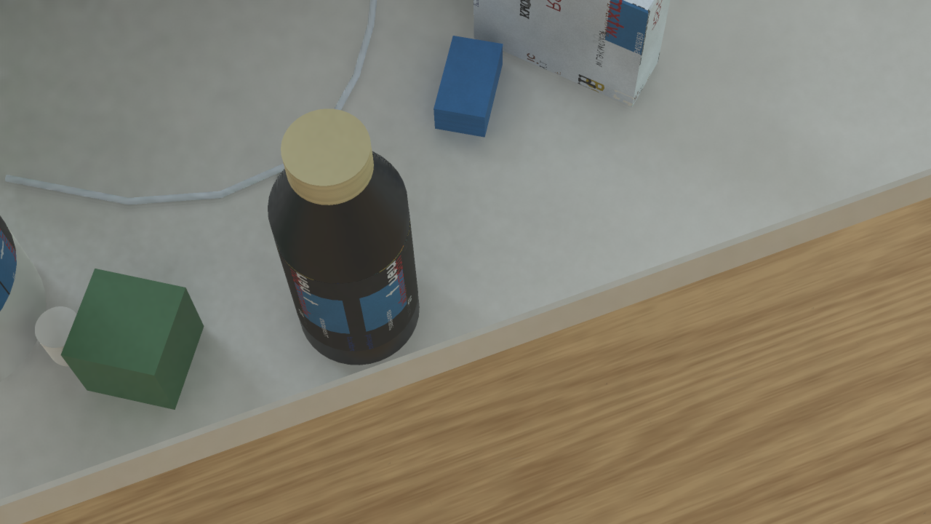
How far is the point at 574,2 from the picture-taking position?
564 mm

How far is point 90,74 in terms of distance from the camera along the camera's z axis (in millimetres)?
621

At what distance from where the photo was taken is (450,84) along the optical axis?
1.954ft

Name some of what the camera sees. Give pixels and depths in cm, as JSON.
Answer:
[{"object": "block", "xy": [468, 86], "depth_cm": 59.5}, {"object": "bottle", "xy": [344, 239], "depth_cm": 46.6}]

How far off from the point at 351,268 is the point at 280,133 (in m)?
0.149

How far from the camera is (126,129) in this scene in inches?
23.91

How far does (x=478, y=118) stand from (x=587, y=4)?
0.070 meters

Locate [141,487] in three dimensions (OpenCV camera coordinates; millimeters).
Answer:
(-312, 217, 1299)

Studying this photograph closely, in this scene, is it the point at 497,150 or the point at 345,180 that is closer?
the point at 345,180

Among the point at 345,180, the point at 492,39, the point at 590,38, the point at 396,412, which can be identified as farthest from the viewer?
the point at 396,412

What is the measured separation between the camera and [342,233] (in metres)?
0.464

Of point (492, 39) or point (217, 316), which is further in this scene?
point (492, 39)

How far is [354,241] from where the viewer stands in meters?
0.468

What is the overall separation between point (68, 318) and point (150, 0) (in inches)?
6.89

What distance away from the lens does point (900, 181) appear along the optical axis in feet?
1.936

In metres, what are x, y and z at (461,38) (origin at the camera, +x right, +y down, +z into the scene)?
(-0.002, -0.100, 0.607)

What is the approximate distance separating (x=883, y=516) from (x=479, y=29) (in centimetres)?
84.0

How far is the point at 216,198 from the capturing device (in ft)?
1.934
